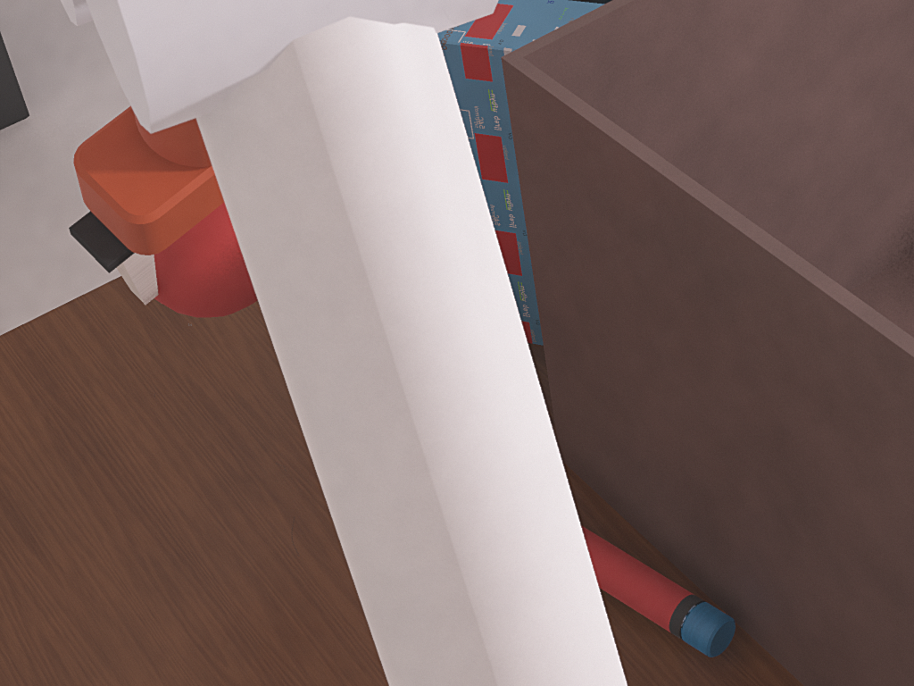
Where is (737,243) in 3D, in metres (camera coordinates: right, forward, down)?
(0.093, 0.655, -0.033)

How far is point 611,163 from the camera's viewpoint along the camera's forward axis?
27.77 inches

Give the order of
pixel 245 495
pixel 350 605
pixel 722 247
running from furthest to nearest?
pixel 245 495
pixel 350 605
pixel 722 247

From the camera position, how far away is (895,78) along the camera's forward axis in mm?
874

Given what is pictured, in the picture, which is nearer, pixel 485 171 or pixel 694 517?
pixel 694 517

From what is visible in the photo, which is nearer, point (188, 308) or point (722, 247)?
point (722, 247)

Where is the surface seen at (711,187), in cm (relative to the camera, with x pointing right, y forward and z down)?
(10.9, 84.1, -6.6)

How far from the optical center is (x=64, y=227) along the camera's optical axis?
2074mm

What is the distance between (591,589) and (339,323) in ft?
0.328

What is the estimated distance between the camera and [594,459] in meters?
0.854

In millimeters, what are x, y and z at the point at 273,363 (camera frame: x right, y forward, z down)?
(-90, 962, 10)

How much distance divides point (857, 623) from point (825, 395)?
0.106 meters

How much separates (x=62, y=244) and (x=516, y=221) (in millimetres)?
1240

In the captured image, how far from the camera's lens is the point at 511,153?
2.842 ft

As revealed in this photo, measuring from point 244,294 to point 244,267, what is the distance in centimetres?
1.5

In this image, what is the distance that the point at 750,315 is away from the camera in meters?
0.672

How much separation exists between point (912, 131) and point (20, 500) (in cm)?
44.5

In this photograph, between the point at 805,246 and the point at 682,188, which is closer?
the point at 682,188

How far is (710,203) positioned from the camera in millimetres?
662

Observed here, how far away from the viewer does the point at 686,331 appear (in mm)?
719

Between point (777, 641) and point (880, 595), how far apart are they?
10.0 cm

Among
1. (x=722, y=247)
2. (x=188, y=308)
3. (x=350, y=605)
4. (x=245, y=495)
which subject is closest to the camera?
(x=722, y=247)

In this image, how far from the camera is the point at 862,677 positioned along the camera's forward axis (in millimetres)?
733
